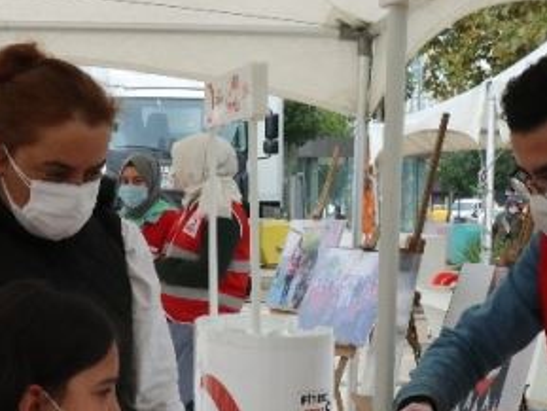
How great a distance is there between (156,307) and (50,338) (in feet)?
2.15

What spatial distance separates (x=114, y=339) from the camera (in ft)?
5.12

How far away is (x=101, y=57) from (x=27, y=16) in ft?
1.68

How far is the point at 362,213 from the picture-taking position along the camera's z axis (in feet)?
22.7

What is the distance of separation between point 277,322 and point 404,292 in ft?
2.40

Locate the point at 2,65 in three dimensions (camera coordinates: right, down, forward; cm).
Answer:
(-45, -23, 196)

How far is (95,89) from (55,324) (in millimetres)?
610

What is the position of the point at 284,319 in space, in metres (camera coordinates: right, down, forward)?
(0.05, 0.46, 4.45)

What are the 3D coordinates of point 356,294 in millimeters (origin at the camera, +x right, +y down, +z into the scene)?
(326, 348, 4330)

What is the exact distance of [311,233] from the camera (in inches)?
230

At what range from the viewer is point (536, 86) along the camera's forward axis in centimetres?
160

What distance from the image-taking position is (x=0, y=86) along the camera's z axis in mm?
1957

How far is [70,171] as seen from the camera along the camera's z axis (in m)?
1.92

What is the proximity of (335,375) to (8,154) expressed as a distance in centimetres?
329

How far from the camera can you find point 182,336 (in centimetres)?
507

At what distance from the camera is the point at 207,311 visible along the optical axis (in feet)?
16.9

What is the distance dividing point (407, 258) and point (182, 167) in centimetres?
197

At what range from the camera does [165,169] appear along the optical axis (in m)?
11.2
